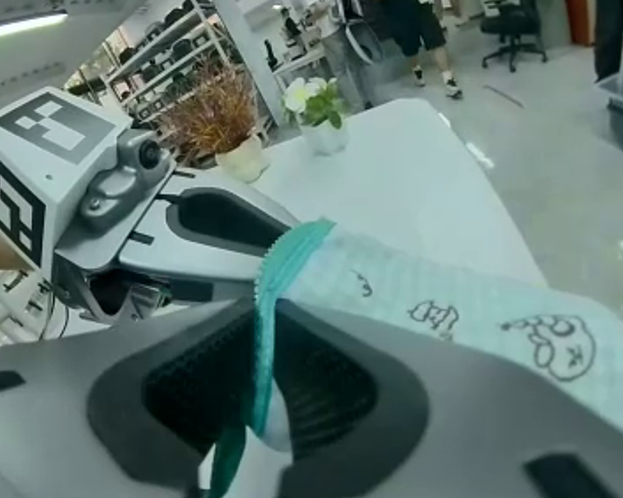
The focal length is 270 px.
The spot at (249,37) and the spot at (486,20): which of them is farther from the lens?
the spot at (249,37)
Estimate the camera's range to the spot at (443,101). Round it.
about 2.0 metres
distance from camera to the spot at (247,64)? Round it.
about 2.8 metres
